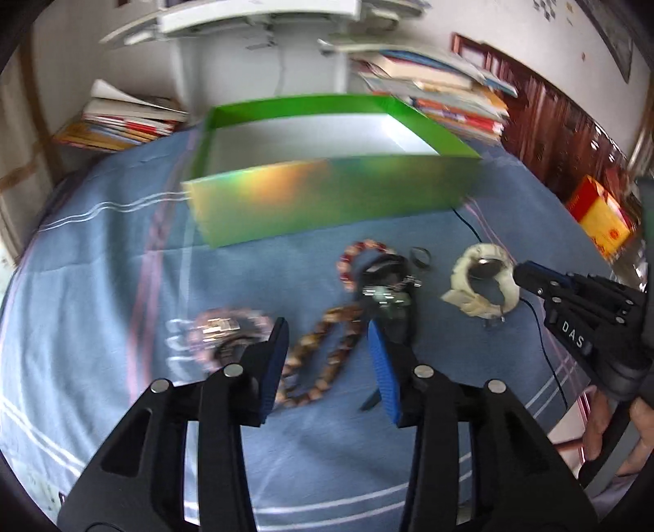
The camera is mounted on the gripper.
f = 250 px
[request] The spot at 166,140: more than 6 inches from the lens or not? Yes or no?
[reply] yes
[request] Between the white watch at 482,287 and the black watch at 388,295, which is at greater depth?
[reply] The white watch is the more distant one.
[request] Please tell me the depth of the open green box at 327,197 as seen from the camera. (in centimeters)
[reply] The open green box at 327,197 sits about 20.2 centimeters away.
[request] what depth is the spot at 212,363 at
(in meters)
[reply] 0.143 meters or so.
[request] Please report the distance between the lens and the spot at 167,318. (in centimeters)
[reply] 16.5 centimeters or so.
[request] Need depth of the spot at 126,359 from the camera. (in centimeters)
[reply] 13.6 centimeters.
